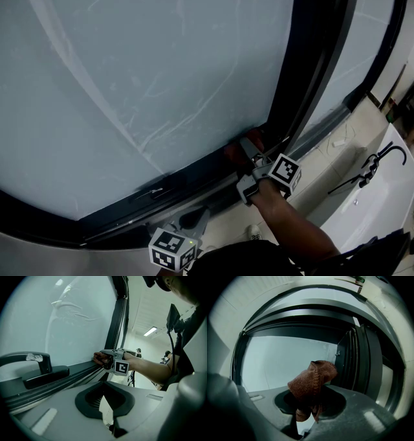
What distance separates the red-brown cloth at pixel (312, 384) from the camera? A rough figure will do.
Approx. 3 in
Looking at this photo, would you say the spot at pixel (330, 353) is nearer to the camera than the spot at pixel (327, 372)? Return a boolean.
False
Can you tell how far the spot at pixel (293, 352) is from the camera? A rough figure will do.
Approx. 7 in
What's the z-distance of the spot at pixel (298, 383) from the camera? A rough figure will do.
Approx. 3 in
